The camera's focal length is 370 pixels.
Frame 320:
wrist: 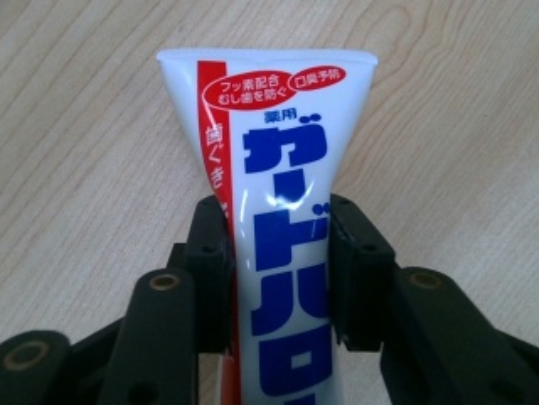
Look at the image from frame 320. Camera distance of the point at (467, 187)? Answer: 0.132 m
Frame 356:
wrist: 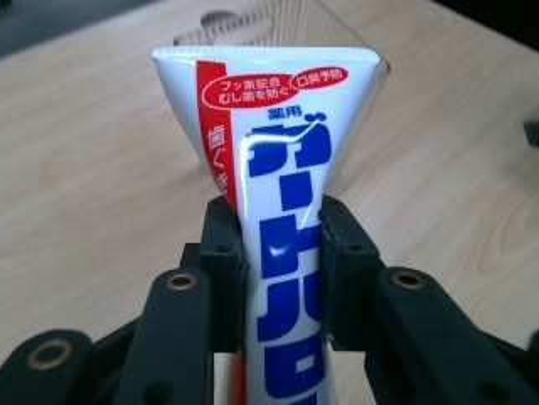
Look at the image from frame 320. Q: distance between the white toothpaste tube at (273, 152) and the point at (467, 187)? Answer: 0.081 m
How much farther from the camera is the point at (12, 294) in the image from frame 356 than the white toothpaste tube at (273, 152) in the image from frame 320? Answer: 0.150 m
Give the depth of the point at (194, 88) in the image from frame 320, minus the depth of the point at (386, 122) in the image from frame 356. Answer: -0.276 m
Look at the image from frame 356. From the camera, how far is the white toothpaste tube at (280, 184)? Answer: 0.087 m
